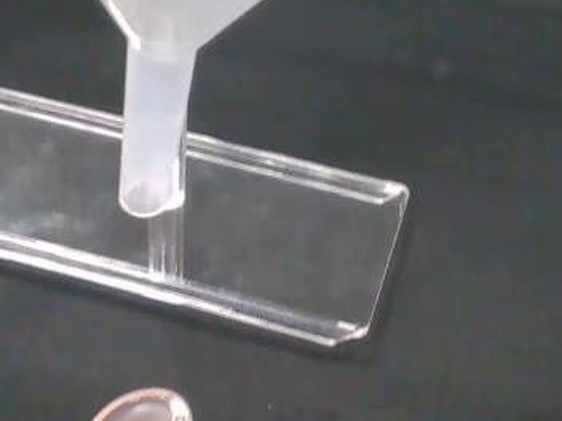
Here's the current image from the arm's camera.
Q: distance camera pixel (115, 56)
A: 498 mm
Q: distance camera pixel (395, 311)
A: 383 mm
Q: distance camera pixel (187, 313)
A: 371 mm
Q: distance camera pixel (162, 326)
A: 364 mm
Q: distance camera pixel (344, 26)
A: 544 mm
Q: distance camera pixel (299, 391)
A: 348 mm
